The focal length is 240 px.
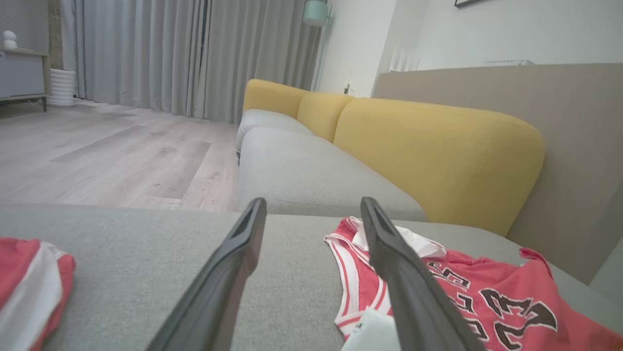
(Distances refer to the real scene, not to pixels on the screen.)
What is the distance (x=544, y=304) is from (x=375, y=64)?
1938mm

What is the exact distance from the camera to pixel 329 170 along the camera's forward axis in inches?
32.03

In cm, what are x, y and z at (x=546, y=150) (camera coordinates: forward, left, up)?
(76.1, -78.7, 11.8)

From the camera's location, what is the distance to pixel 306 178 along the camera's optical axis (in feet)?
2.31

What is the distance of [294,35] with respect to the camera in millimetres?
3193

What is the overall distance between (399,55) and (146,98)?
3060 millimetres

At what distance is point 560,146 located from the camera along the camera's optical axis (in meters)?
0.73

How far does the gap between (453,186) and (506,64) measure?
2.330 feet

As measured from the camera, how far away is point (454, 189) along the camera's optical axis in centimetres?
73.9

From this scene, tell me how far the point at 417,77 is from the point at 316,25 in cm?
205.5

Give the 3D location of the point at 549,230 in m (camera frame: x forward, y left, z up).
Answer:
(0.731, -0.766, -0.143)

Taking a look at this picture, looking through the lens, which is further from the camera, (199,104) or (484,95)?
(199,104)

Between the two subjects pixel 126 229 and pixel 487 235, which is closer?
pixel 126 229

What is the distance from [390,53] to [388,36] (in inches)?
4.56

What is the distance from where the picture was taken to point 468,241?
0.51 m

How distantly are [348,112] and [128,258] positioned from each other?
147.6 cm

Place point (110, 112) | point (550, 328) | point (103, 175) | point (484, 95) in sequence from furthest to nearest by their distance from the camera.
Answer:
point (110, 112), point (103, 175), point (484, 95), point (550, 328)

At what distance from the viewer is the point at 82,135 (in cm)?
164.1

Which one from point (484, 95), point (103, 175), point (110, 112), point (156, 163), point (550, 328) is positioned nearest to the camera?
point (550, 328)

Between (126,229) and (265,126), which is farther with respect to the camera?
(265,126)

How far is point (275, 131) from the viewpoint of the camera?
1.36 m

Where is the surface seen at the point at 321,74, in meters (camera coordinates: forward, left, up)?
(3.061, -0.139, 1.444)

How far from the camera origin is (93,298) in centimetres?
19.9
